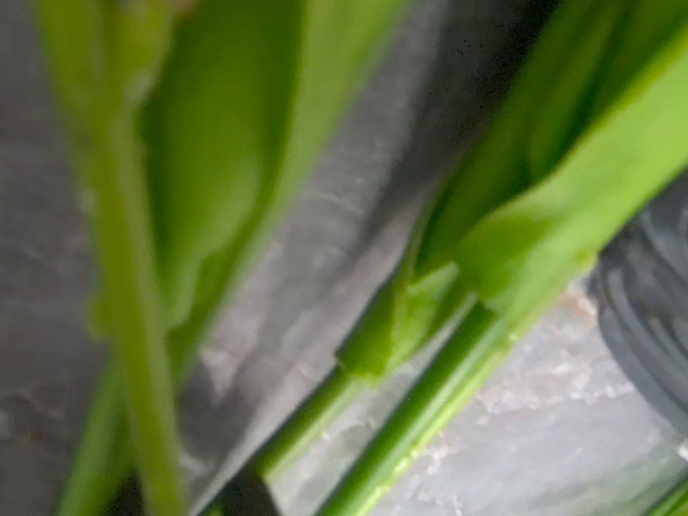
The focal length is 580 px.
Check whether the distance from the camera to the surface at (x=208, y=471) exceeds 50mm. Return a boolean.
true
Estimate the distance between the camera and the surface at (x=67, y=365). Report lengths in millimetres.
about 70mm
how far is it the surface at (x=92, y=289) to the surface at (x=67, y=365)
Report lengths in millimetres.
about 12mm
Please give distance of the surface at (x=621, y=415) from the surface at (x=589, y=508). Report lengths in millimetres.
about 70mm
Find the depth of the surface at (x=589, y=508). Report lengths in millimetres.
about 279mm
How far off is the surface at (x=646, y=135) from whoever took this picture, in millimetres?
about 68mm
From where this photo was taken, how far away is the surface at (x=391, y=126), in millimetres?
about 80mm
